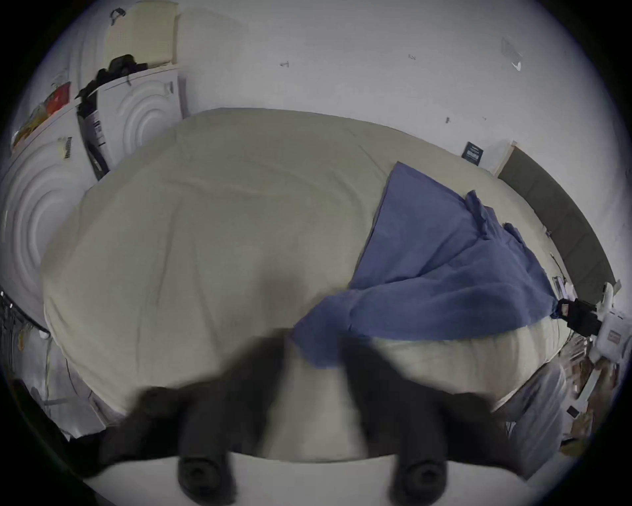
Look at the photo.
is the camera less than 20 centimeters away from the point at (345,160) nope
Figure out whether the point at (422,132) or the point at (278,142) is nearer the camera. the point at (278,142)
Looking at this photo, what's the depth of the point at (298,228)? about 22.2 centimeters
depth of the point at (345,108) about 80.4 centimeters
Please report the distance between the lens and the point at (262,299). about 16.8 centimeters
The point at (345,160) and the point at (298,228): distance? about 21.6 centimeters
What depth would a depth sensor at the camera report for the point at (189,259)? about 17.8 centimeters
